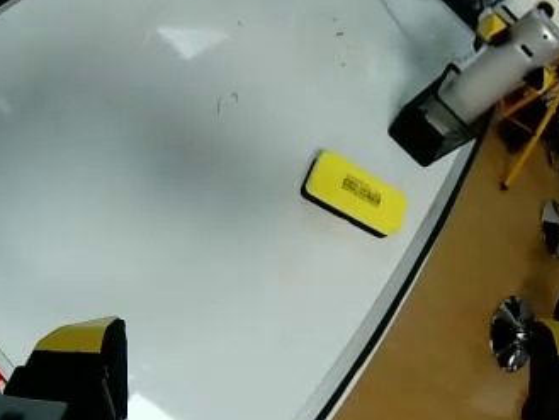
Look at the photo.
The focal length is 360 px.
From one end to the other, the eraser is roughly 11.7 cm.
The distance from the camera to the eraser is 36.4 cm.
